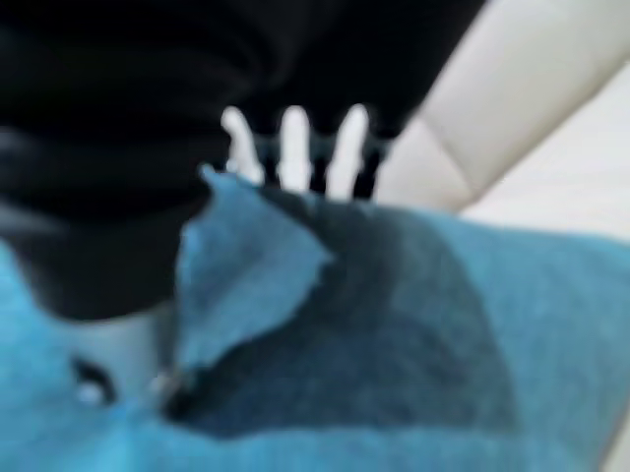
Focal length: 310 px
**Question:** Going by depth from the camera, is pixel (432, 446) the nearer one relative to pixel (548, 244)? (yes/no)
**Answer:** yes

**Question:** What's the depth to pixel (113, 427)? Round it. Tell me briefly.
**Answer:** From the lens, pixel (113, 427) is about 7 centimetres away.

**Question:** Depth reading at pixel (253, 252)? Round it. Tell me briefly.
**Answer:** Pixel (253, 252) sits 9 centimetres from the camera.

